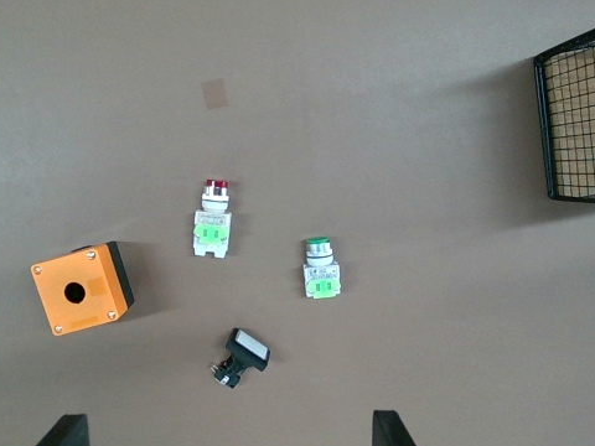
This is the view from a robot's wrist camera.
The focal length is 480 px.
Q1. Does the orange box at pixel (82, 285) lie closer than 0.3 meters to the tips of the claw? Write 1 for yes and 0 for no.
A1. 0

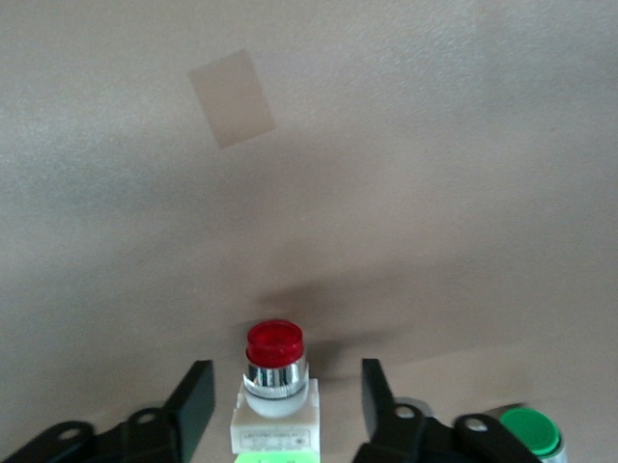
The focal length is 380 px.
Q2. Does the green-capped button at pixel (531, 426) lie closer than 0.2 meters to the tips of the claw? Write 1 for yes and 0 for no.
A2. 1

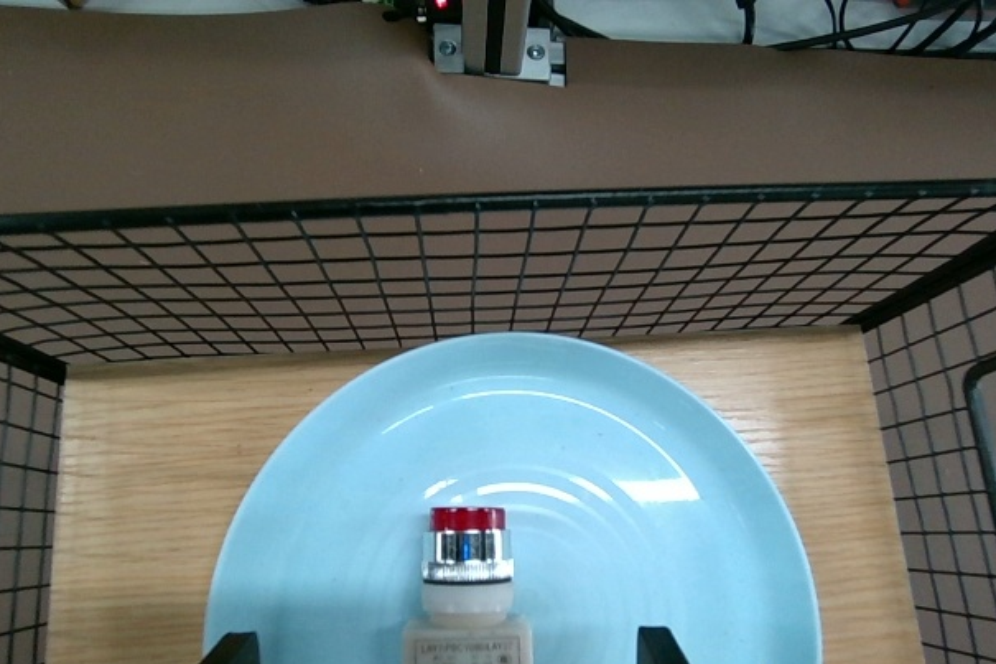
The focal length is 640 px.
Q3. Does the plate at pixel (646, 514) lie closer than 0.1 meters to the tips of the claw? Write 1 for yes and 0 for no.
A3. 1

